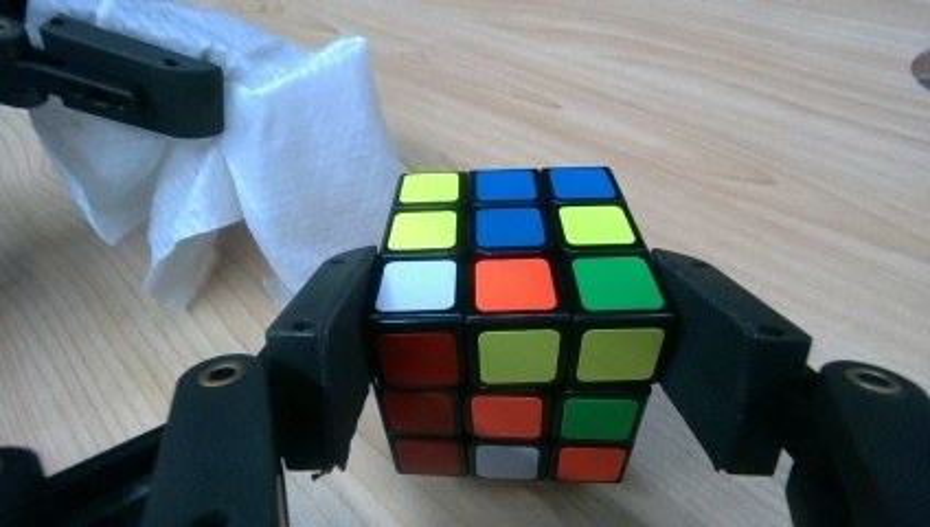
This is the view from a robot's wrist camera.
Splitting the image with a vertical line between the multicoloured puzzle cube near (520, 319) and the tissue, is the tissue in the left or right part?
left
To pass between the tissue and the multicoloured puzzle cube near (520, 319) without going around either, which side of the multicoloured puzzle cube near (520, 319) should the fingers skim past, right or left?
left
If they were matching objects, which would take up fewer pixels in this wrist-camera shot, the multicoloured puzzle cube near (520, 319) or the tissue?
the tissue
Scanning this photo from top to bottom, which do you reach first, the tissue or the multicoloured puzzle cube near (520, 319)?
the tissue
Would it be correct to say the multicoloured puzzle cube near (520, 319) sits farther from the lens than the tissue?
no
